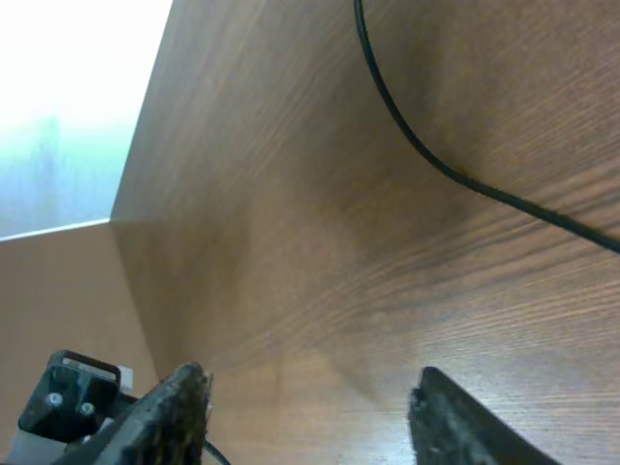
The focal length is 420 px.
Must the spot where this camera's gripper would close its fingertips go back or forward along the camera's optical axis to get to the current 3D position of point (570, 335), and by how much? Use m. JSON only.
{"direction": "forward", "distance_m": 0.107}

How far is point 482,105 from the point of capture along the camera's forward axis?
0.217 m

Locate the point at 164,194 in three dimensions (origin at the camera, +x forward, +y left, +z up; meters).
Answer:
(0.649, 0.224, 0.059)

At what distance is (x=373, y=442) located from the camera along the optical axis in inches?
13.54

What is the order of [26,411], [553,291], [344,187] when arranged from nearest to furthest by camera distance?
[553,291], [26,411], [344,187]

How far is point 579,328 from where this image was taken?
7.81 inches

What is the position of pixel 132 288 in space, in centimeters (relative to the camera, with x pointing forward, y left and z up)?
(95.1, 40.1, -12.7)

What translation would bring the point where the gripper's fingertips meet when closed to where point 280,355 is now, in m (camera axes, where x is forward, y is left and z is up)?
(0.351, 0.031, -0.096)

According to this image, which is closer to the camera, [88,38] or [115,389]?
[115,389]

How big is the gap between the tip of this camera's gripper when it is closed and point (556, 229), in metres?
0.161

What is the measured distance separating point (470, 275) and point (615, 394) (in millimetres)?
86

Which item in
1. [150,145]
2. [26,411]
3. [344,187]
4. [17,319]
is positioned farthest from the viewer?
[17,319]

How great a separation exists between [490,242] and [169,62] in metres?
0.471

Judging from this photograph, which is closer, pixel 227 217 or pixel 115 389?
pixel 115 389

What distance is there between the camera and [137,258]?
0.859 metres

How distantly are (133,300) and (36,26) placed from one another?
2.072 feet

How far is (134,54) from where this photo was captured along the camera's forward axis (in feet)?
1.812

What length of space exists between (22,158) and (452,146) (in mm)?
691

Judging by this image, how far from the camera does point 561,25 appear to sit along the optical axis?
0.181 m

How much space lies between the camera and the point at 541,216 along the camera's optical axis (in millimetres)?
202

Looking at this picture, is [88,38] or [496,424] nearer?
[496,424]

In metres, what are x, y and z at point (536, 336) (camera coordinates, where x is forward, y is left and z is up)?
(0.216, -0.118, -0.054)

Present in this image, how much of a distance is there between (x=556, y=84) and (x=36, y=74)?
0.579 m

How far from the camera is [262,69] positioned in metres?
0.373

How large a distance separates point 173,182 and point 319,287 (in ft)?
1.112

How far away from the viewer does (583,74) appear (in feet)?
0.583

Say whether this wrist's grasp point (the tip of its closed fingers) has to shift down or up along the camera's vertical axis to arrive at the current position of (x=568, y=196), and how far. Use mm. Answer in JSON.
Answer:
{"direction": "up", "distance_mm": 51}
